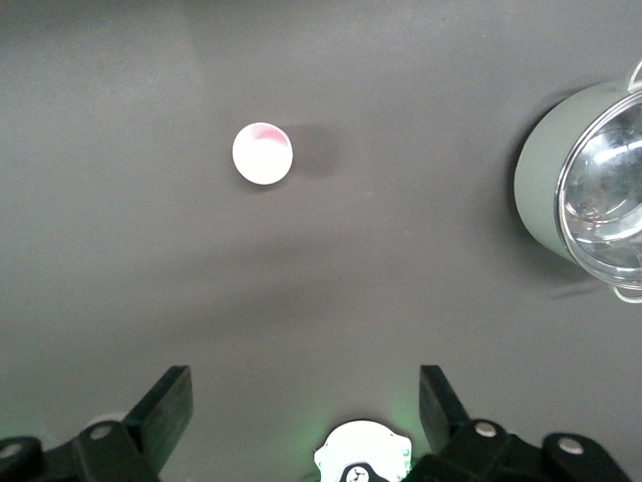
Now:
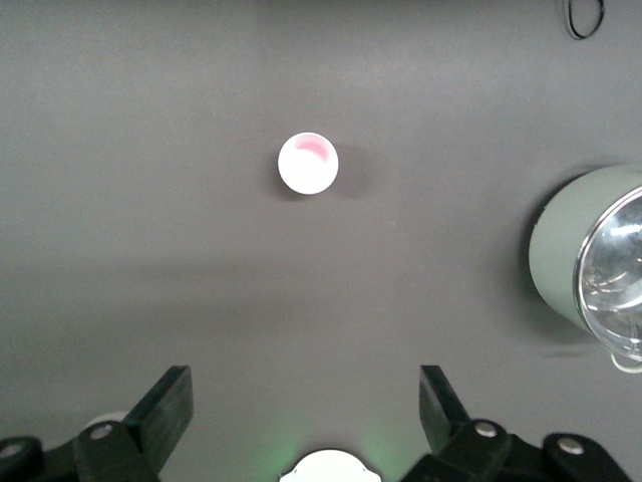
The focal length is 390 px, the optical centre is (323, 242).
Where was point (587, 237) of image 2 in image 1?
[563, 167]
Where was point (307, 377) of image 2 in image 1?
[318, 355]
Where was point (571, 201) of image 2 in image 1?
[546, 134]
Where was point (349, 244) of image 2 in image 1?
[329, 222]
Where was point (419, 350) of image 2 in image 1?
[423, 314]
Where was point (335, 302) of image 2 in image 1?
[328, 281]
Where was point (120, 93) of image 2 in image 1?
[79, 121]
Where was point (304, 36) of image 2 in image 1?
[237, 24]
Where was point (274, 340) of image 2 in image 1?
[278, 327]
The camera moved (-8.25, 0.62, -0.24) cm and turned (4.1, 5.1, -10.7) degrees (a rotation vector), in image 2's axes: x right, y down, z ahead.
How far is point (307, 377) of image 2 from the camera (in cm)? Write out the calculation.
In image 1: (318, 355)
Lens distortion: small
Without the rotation = (318, 355) rotated by (-4.1, -5.1, 10.7) degrees = (259, 380)
Shift in x = 259 − 307 = -48 px
Pixels from centre = 259 − 323 = -64 px
Depth = (focal length × move right − pixels from centre × move ahead) / shift = (390 × (-8.25) − (-64) × (-0.24)) / (-48) = (-3217.5 − 15.36) / (-48) = -3232.86 / (-48) = 67.4 cm
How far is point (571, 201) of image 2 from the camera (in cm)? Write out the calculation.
In image 1: (546, 134)
Lens distortion: small
Without the rotation = (546, 134) rotated by (-4.1, -5.1, 10.7) degrees = (512, 205)
Shift in x = 512 − 571 = -59 px
Pixels from centre = 512 − 323 = 189 px
Depth = (focal length × move right − pixels from centre × move ahead) / shift = (390 × (-8.25) − 189 × (-0.24)) / (-59) = (-3217.5 − (-45.36)) / (-59) = -3172.14 / (-59) = 53.8 cm
